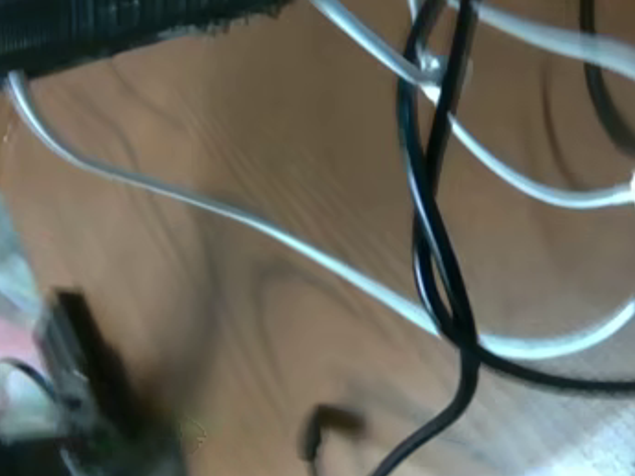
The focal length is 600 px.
(1) Distance, the surface at column 540, row 399 to the surface at column 173, row 241? No need to be exact. Reply in plain English.
Solution: Best guess: 325 mm.
(2) what is distance of the surface at column 157, row 100 to the camera
No need to be exact. Reply in plain English.
Solution: I'd say 540 mm.
(3) Estimate the distance between the camera and the surface at column 212, row 298. No need to be exact. Reply in plain English.
Solution: The depth is 427 mm.
(4) Next: the surface at column 567, row 368 or the surface at column 475, row 214, which is closer to the camera? Reply in plain English.
Solution: The surface at column 567, row 368, by the look of it.
(5) Which object lies further away from the lens, the surface at column 173, row 241 or the surface at column 540, row 399? Reply in plain English.
Solution: The surface at column 173, row 241, by depth.
